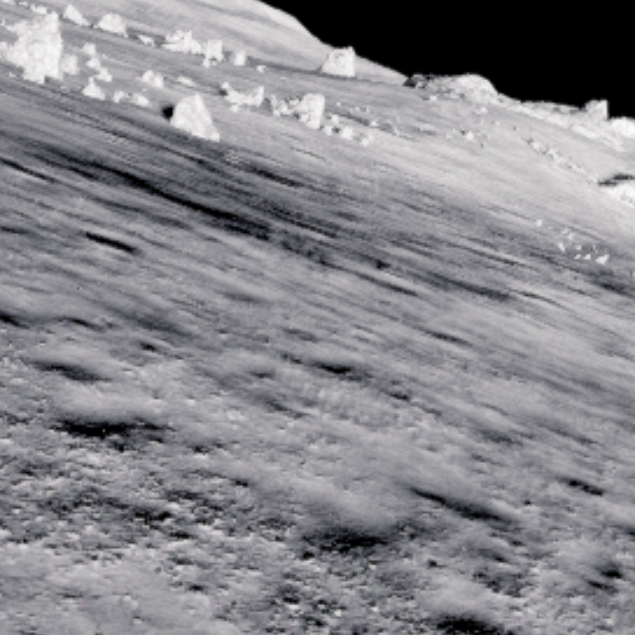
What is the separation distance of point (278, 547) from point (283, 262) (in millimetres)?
9421

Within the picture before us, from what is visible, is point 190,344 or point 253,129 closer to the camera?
point 190,344

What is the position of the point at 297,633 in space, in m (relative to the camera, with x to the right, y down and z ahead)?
(-0.12, 1.93, 4.30)

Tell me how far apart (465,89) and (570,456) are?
71.1 metres

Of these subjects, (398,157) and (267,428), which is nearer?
(267,428)

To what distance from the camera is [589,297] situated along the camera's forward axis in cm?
2589

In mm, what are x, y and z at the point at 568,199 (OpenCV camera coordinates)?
(17356, -7703, 54268)

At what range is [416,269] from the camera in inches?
749

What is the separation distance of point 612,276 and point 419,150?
58.9 feet

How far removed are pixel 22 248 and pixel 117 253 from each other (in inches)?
61.3

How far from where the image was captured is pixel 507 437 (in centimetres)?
927

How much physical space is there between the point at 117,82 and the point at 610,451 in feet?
94.3

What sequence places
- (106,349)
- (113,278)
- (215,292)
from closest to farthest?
(106,349), (113,278), (215,292)

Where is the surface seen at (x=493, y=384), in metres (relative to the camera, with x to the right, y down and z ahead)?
(2.71, 1.06, 11.48)

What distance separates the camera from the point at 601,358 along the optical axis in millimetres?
17019

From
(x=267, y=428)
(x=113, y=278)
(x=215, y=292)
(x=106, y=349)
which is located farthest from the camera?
(x=215, y=292)

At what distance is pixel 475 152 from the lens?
5490cm

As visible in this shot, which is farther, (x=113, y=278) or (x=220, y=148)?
(x=220, y=148)

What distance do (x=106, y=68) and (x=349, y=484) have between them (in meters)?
32.6

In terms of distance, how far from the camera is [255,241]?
15.1m

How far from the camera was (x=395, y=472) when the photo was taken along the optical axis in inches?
278

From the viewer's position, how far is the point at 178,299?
32.2 ft

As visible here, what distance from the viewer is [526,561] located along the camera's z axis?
624 cm
